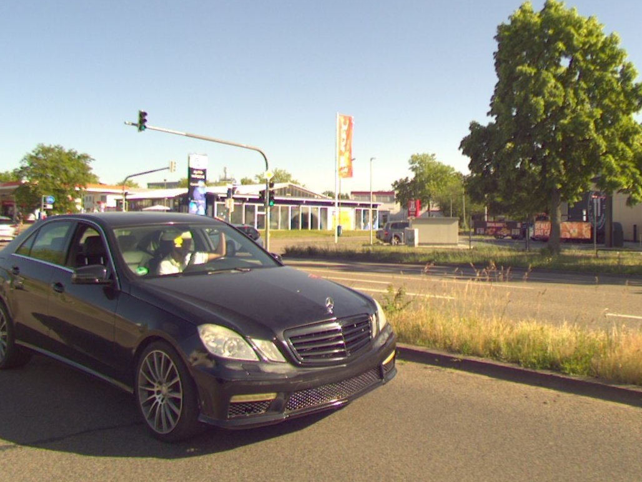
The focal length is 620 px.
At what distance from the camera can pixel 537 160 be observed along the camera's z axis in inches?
1152

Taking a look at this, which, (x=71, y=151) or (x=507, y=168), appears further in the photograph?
(x=71, y=151)

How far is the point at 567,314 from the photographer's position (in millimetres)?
9730

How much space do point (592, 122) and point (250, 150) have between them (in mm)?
16379

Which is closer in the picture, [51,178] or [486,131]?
[486,131]

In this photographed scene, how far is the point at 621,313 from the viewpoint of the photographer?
9.88 meters

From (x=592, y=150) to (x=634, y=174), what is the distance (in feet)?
7.49

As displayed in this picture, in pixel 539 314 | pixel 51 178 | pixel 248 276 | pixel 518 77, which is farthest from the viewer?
pixel 51 178

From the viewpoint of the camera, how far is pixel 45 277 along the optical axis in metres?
5.32

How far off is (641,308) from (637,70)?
1780cm

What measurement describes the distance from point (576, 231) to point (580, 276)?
37.8 feet

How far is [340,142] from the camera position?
44.0m

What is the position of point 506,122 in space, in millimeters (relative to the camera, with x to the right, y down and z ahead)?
(7634, -4725, 25045)

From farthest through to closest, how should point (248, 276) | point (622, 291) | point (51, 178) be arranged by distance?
point (51, 178) > point (622, 291) > point (248, 276)

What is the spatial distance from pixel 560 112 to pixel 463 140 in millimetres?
4966

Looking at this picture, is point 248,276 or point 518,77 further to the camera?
point 518,77

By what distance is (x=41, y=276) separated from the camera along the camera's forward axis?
5.69 m

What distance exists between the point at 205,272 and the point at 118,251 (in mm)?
1817

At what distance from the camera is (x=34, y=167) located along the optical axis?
6267 cm

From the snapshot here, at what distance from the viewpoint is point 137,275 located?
17.6 ft

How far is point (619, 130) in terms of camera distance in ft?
83.7

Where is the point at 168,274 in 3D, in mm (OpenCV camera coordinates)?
(-1287, 269, 5418)

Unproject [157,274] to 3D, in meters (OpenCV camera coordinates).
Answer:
(-1.37, 0.26, 5.36)
